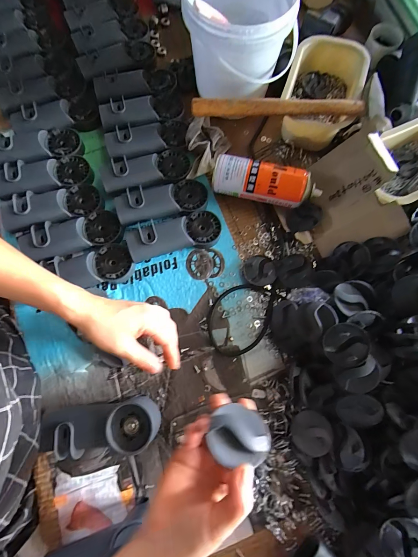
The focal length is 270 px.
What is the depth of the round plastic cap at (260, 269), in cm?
46.2
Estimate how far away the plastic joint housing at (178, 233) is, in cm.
46.1
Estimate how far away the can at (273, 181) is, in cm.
47.3
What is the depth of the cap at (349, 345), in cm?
35.6
